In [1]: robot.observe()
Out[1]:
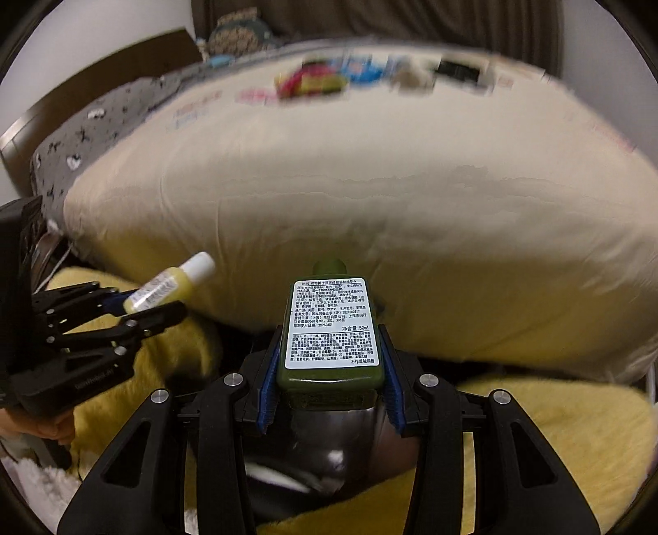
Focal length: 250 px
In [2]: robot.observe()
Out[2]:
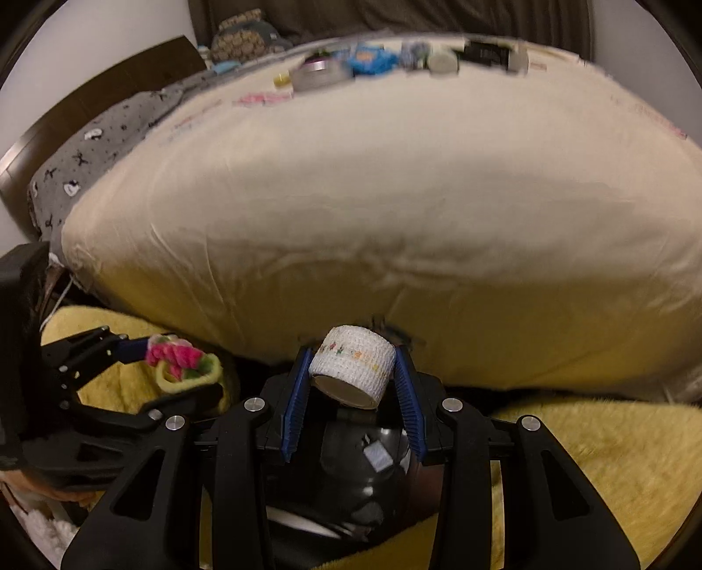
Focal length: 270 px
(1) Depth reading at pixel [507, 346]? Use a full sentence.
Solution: The estimated depth of pixel [507, 346] from the camera is 6.3 inches.
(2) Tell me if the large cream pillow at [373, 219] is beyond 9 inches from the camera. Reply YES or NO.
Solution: NO
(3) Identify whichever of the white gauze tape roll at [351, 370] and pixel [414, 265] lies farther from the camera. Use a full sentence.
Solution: Of the white gauze tape roll at [351, 370] and pixel [414, 265], the camera is farther from pixel [414, 265].
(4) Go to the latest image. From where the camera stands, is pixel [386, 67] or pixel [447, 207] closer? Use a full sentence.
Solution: Of pixel [386, 67] and pixel [447, 207], the shallower in depth is pixel [447, 207].
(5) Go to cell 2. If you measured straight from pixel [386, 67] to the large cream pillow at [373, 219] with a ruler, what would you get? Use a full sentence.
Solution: Taking depth into account, pixel [386, 67] and the large cream pillow at [373, 219] are 8.4 inches apart.
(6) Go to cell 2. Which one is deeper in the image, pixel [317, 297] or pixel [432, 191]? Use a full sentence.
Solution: Between pixel [317, 297] and pixel [432, 191], the one that lies farther from the camera is pixel [317, 297].
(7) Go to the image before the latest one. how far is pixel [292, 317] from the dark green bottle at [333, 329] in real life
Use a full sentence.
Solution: The direct distance between the dark green bottle at [333, 329] and pixel [292, 317] works out to 0.7 inches.
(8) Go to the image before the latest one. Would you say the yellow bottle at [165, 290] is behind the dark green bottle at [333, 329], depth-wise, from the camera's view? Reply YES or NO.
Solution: YES
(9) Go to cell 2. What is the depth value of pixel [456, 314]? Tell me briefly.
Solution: Pixel [456, 314] is at a depth of 5.9 inches.
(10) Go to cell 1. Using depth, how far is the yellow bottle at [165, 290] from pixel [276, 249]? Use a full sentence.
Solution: The vector from the yellow bottle at [165, 290] to pixel [276, 249] has a length of 3.4 inches.
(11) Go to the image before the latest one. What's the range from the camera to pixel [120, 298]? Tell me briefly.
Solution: Pixel [120, 298] is at a depth of 5.4 inches.
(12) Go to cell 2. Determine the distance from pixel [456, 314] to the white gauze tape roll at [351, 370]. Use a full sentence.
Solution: The straight-line distance between pixel [456, 314] and the white gauze tape roll at [351, 370] is 3.2 inches.
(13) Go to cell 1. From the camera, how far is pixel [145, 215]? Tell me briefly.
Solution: The distance from the camera to pixel [145, 215] is 8.4 inches.
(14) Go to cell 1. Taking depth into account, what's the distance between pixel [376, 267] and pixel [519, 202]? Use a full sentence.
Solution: A string stretched from pixel [376, 267] to pixel [519, 202] would measure 4.1 inches.
